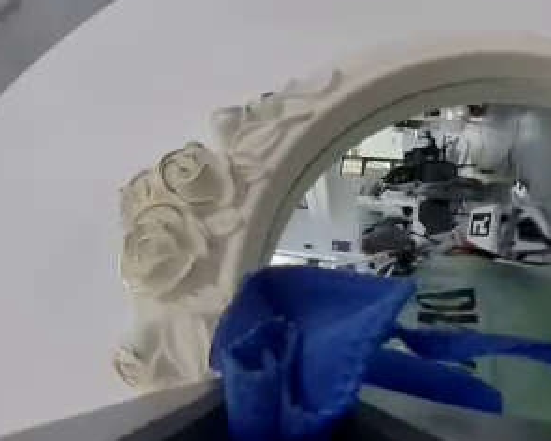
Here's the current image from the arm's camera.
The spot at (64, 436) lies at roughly 5 centimeters from the camera.
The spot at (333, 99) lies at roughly 19 centimeters from the camera.
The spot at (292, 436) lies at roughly 7 centimeters from the camera.
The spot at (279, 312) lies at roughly 10 centimeters from the camera.
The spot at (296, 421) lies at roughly 7 centimeters from the camera.
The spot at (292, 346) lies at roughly 9 centimeters from the camera.
